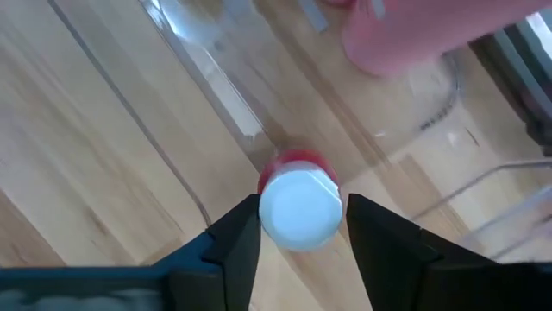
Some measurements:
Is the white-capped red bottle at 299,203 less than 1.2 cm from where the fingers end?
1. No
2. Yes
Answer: 1
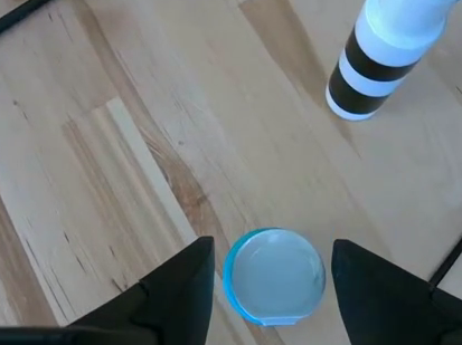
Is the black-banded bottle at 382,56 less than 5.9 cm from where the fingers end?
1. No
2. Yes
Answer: 1
